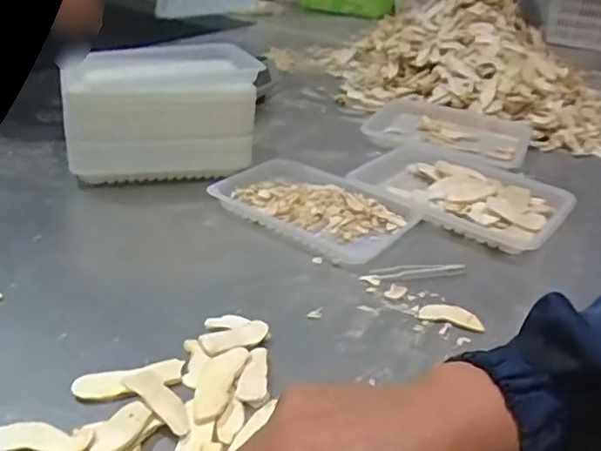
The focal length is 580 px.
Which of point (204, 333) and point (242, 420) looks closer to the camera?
point (242, 420)

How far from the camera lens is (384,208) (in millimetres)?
732

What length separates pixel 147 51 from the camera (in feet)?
2.834

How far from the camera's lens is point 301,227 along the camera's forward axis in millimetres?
681

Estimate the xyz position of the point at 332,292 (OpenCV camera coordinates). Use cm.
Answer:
(3.2, 6.8, 58.9)

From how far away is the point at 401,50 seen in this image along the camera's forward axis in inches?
47.53

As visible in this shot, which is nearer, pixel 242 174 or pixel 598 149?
pixel 242 174

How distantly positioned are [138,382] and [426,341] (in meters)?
0.258

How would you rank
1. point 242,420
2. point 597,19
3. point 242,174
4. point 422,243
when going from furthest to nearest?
1. point 597,19
2. point 242,174
3. point 422,243
4. point 242,420

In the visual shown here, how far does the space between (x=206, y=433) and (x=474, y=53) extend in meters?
0.975

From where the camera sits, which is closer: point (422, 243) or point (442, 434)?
point (442, 434)

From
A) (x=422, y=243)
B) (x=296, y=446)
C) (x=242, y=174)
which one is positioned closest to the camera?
(x=296, y=446)

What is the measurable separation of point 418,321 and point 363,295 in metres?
0.063

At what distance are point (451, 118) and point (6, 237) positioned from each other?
30.21 inches

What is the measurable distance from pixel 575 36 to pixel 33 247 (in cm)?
186.9

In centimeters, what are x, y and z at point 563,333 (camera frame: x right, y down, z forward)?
(13.8, 5.7, 30.4)

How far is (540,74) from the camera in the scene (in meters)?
1.145

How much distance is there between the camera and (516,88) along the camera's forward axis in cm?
108.2

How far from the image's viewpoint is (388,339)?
0.533m

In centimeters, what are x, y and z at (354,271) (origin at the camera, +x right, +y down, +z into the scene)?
(5.9, 5.0, 62.8)

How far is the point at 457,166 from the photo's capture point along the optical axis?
853mm

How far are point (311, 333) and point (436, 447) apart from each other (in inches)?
10.62

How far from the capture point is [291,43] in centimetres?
155.6
